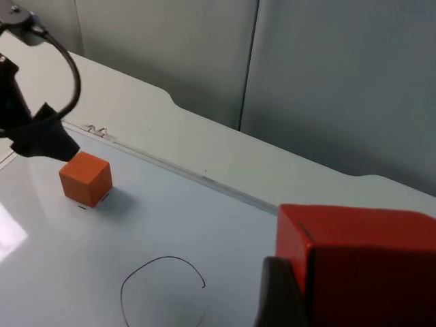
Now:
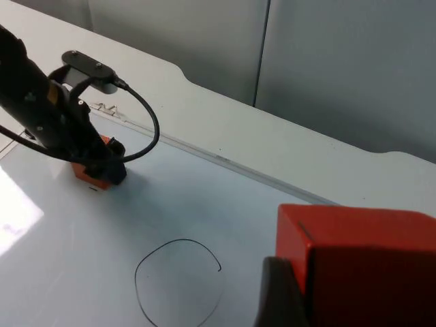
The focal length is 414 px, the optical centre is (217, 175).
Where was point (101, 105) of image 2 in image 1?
[91, 126]
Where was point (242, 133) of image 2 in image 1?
[227, 156]
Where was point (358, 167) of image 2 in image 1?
[337, 189]
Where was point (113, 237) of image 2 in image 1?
[100, 254]
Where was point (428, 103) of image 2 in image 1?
[402, 130]
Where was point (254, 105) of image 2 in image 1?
[239, 129]
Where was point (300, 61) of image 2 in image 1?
[282, 89]
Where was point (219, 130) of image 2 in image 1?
[205, 152]
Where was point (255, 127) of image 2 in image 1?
[240, 150]
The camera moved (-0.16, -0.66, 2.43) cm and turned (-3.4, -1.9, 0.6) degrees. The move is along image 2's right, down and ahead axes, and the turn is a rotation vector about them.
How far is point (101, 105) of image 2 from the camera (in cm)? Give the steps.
In image 1: (91, 126)
Lens distortion: small
With the camera's turn undone = (91, 126) rotated by (3.4, 1.9, -0.6) degrees = (104, 103)
Parallax in x = 104 - 101 = 3 px, too small to triangulate
Depth by eye ~ 69.8 cm
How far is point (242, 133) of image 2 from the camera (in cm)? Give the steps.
In image 1: (227, 156)
Lens distortion: small
With the camera's turn undone = (227, 156) rotated by (3.4, 1.9, -0.6) degrees = (241, 131)
Parallax in y = 131 - 133 = -2 px, too small to triangulate
Depth by eye ~ 68.3 cm
